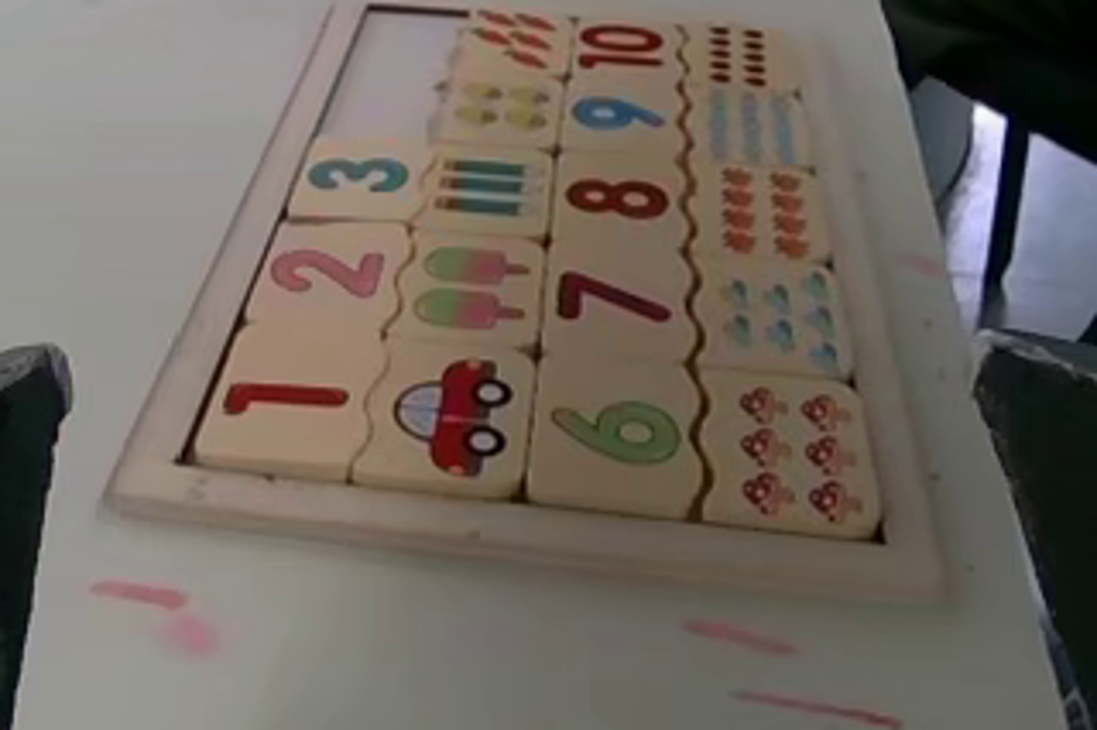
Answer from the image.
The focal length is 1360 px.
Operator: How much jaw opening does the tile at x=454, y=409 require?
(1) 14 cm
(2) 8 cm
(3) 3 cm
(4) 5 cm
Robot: 3
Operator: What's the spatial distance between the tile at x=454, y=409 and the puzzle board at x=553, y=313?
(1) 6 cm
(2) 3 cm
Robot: 2
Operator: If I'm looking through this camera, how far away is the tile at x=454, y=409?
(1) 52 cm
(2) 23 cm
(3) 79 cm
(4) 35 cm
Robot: 2
